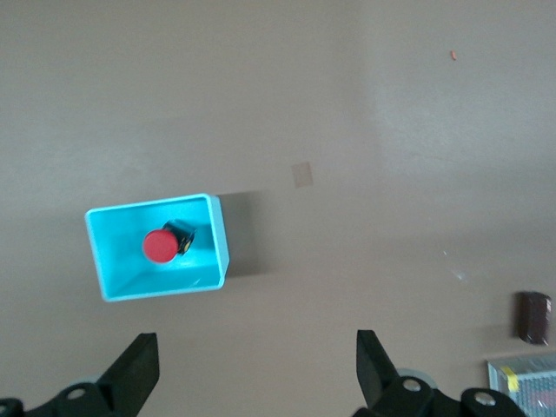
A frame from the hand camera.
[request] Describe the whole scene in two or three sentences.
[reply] A plain greyish surface is seen from above, with a cyan container on the left holding an object with a round red end. A dark, shiny object and part of a see-through container with a yellow patch are at the lower right. Two black gripper fingers reach in from the bottom, and a small orange-red piece lies near the upper right.
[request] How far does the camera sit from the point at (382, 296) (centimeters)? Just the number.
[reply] 44.4
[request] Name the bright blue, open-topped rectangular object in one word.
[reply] Bin
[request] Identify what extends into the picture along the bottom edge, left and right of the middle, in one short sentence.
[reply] They are the black fingers of a gripper.
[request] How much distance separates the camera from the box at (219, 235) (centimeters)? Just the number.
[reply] 39.5
